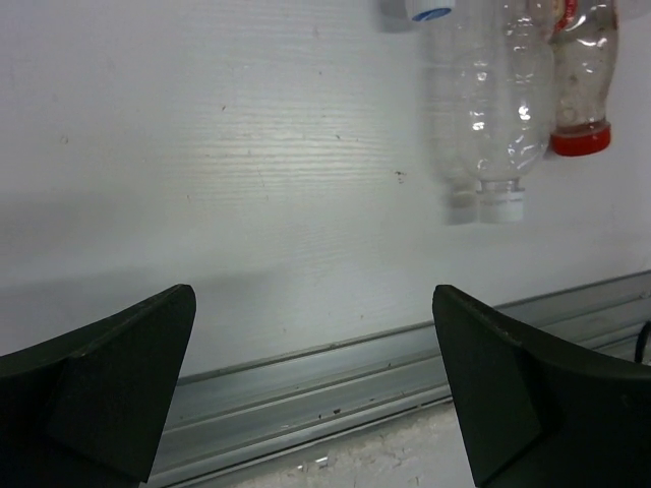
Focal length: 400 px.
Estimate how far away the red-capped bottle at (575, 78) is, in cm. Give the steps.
Actual size: about 4.0 cm
Endpoints: (555, 78), (611, 78)
Apparent size = 611 - 555 = 56 px
Depth = focal length * actual size / apparent size = 400 * 4.0 / 56 = 28.6 cm
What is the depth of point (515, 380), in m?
0.084
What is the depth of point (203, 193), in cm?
23.1
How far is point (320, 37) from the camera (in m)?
0.245
